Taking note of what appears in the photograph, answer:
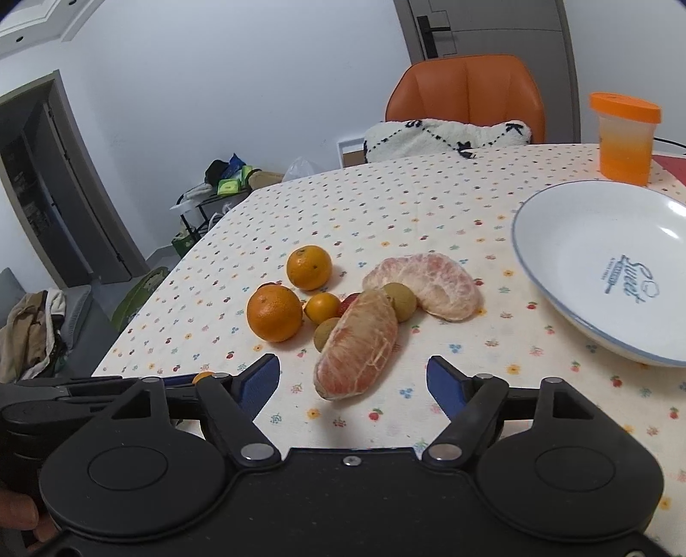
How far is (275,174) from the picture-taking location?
5.617 ft

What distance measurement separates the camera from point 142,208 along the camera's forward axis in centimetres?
218.3

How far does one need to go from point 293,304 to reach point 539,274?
165 mm

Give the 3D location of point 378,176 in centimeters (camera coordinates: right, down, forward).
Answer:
(3.9, -15.7, 45.0)

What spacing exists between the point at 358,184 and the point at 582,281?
1.105 feet

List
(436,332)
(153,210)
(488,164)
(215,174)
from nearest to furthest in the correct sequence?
(436,332), (488,164), (215,174), (153,210)

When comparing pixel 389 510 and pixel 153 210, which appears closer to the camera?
pixel 389 510

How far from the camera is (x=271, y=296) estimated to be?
0.723ft

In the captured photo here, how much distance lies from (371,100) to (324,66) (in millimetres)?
310

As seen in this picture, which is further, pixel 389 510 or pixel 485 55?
pixel 485 55

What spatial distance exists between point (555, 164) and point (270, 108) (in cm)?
165.2

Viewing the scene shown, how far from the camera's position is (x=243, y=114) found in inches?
63.64

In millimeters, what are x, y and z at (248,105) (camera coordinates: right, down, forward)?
(-599, -1029, 1578)

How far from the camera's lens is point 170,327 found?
0.29 m

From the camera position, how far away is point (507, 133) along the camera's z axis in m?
0.66

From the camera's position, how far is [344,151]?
1650mm

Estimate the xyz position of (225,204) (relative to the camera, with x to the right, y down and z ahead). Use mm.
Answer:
(-779, -488, 1829)

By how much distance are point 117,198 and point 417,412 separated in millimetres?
2828

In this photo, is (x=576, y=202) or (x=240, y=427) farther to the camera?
(x=576, y=202)

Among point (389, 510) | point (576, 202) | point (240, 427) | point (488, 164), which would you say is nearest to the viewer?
point (389, 510)

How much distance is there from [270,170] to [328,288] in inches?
69.67

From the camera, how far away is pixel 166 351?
0.850ft

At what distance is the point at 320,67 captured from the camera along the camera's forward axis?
4.570 ft
